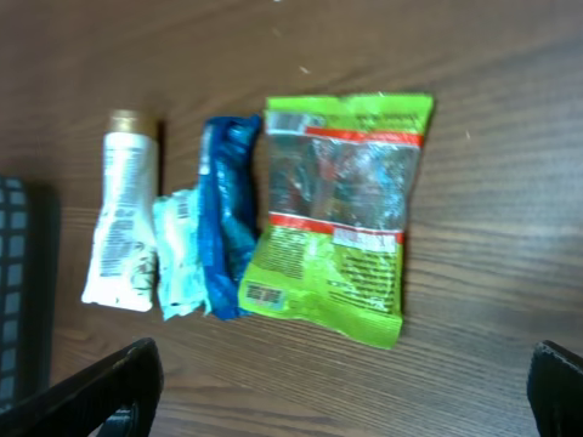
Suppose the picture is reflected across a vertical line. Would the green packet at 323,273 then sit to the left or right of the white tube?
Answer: left
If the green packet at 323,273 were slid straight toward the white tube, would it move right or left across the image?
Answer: left
